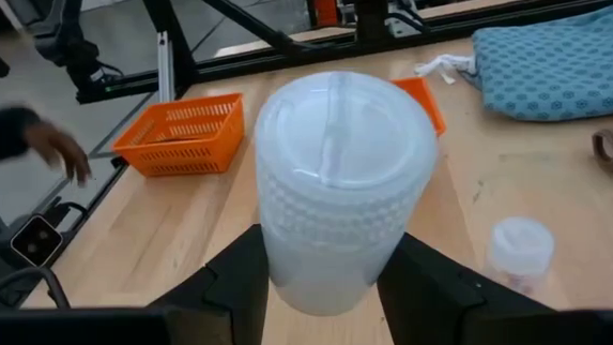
**Question:** Robot gripper fingers open to 80 mm: is the small orange basket at x=200, y=118 too wide to fit between them? Yes or no?
**Answer:** Yes

**Question:** For moving the small white vial to the small orange basket at x=200, y=118, state the direction in the image: up or down.
**Answer:** Up

**Question:** If the robot picked up the small white vial, would it need to carry it left or right to reach the small orange basket at x=200, y=118?
**Answer:** Left

**Question:** Which way, closer to the camera or farther from it, must the small orange basket at x=200, y=118 be carried to arrive at the small white vial?
**Answer:** Closer

